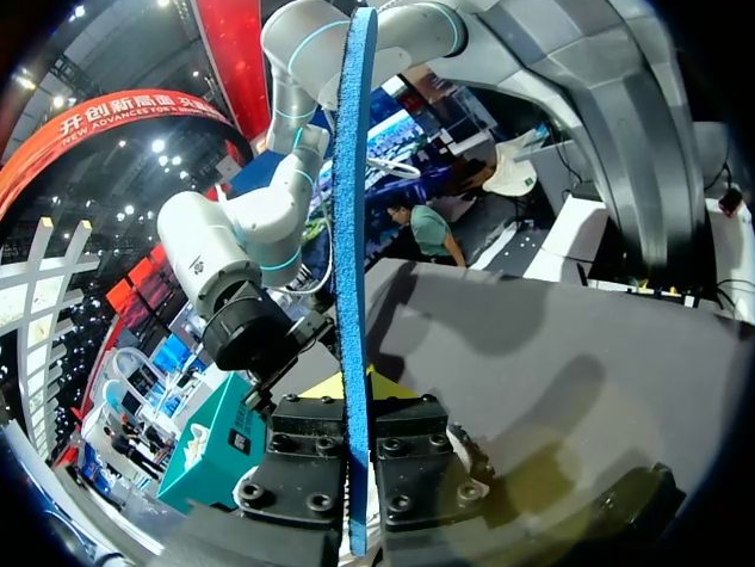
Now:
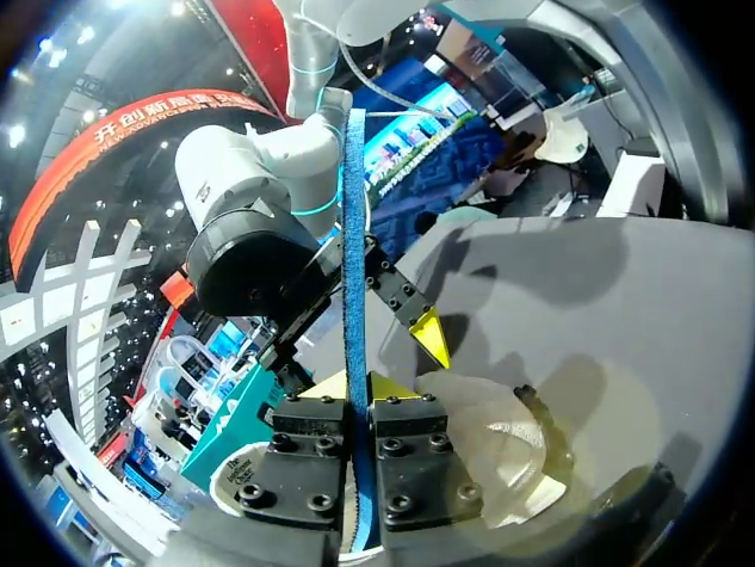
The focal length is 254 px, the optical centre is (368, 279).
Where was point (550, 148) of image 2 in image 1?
[499, 180]
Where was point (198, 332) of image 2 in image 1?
[141, 343]
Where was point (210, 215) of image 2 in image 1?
[206, 288]
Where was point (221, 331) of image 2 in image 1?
[165, 344]
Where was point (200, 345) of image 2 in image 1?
[145, 358]
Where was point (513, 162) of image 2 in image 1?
[461, 188]
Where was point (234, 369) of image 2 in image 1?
[179, 385]
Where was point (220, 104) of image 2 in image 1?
[181, 108]
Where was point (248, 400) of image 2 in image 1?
[219, 426]
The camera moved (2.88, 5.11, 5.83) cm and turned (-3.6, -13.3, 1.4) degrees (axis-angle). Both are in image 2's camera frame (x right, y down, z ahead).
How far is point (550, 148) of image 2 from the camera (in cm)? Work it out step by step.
Same point in image 1: (499, 180)
Lens distortion: too large to triangulate
Depth ≈ 125.1 cm
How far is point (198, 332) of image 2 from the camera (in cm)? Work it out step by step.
Same point in image 1: (141, 343)
Lens distortion: too large to triangulate
Depth ≈ 546.4 cm
